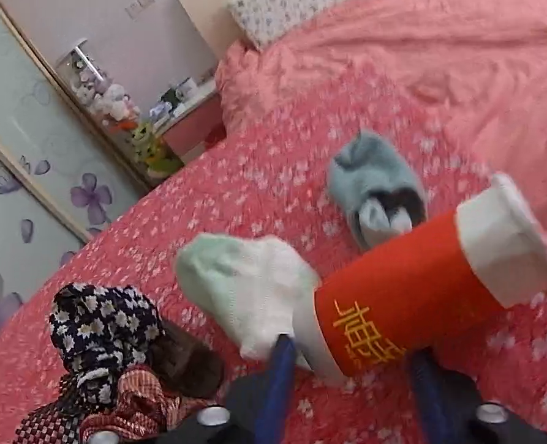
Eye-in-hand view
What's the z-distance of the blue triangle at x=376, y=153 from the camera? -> no blue triangle visible
What distance separates the point at x=119, y=44 from the camera? -> roughly 6.2 feet
How far are the point at x=269, y=268 and the point at x=279, y=89 from each other? -> roughly 3.8 feet
